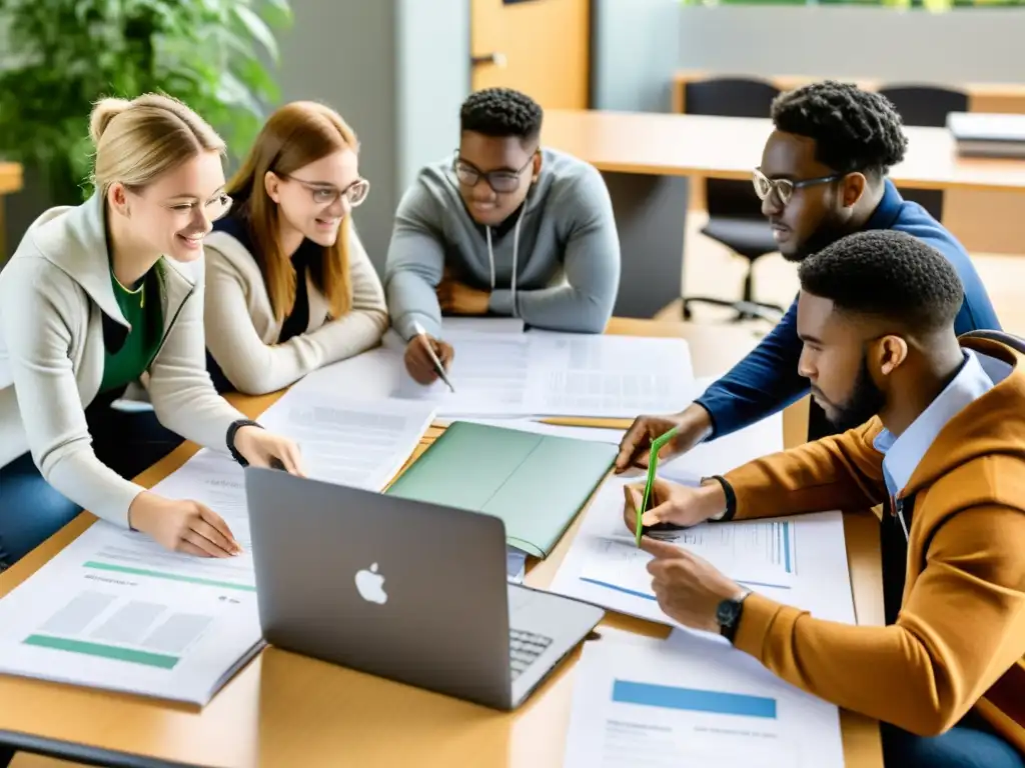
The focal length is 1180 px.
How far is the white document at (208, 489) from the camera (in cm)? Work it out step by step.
Endpoints: (205, 448), (204, 583)
Real size ≈ 16.4 cm
Size in the image = √((205 − 204)² + (583 − 448)²) = 135 px
Distance from the camera = focal length × real size / size in the image = 1180 × 16.4 / 135 = 143.3 cm
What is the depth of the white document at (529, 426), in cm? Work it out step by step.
Endpoints: (437, 418), (621, 438)
Real size ≈ 27.6 cm
Size in the image = √((621 − 437)² + (438 − 418)²) = 185 px
Distance from the camera = focal length × real size / size in the image = 1180 × 27.6 / 185 = 176.0 cm
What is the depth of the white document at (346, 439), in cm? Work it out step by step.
Endpoints: (257, 420), (421, 439)
Real size ≈ 24.0 cm
Size in the image = √((421 − 257)² + (439 − 420)²) = 165 px
Distance from the camera = focal length × real size / size in the image = 1180 × 24.0 / 165 = 171.6 cm
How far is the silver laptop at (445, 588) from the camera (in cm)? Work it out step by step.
Endpoints: (249, 518), (604, 616)
Real size ≈ 35.3 cm
Size in the image = √((604 − 249)² + (616 − 518)²) = 368 px
Distance from the camera = focal length × real size / size in the image = 1180 × 35.3 / 368 = 113.2 cm
